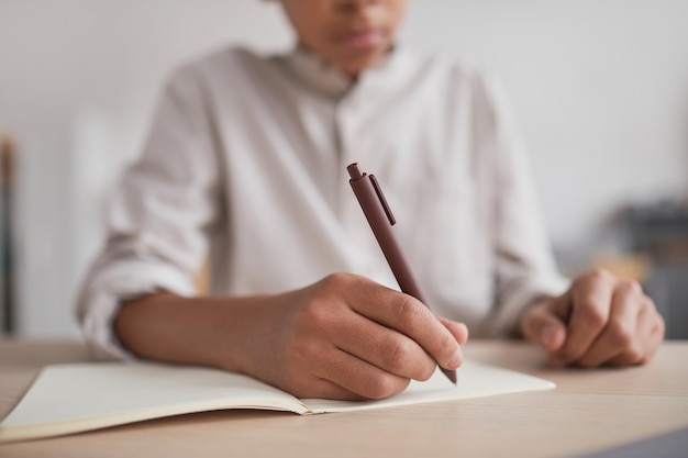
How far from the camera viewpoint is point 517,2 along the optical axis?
3863mm

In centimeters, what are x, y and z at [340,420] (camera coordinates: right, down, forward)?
(0, 11, 40)

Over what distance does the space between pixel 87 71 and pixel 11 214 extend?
933 mm

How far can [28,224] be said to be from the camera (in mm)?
3186

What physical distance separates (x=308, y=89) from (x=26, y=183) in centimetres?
265

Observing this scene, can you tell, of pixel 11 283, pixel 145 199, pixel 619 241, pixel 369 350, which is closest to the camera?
pixel 369 350

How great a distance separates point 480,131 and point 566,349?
17.7 inches

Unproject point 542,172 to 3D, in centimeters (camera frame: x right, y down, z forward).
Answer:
(108, -30, 388)

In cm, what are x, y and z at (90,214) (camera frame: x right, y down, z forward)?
(-118, -7, 333)

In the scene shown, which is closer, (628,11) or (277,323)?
(277,323)

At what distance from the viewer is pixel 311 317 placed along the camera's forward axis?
45cm

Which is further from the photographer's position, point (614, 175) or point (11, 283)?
point (614, 175)

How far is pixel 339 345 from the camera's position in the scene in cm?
44

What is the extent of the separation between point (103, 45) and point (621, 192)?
9.37ft

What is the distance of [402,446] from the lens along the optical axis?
0.35 m

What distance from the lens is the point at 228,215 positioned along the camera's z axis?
3.01 feet

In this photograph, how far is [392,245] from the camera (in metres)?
0.45

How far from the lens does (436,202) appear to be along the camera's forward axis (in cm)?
91

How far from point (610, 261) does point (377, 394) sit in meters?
2.70

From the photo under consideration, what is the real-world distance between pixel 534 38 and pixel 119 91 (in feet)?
7.35

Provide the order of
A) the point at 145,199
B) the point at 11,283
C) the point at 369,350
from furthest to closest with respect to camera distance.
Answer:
1. the point at 11,283
2. the point at 145,199
3. the point at 369,350

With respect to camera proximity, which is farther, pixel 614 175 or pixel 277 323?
pixel 614 175

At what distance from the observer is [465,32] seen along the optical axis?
3896 mm
